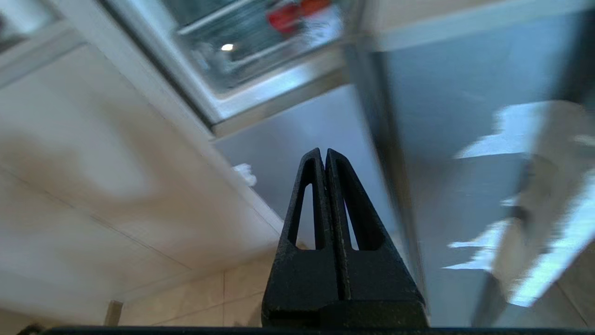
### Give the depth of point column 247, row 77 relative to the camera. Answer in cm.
It's roughly 72.7 centimeters from the lens.

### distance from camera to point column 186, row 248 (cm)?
Roughly 122.4 centimeters from the viewpoint.

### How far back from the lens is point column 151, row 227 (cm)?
Close to 108.7 centimeters.

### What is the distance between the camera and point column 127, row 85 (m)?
Around 0.679 meters.

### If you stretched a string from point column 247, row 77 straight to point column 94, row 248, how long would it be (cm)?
Around 92.5 centimeters.

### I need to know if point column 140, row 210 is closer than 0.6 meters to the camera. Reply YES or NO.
NO

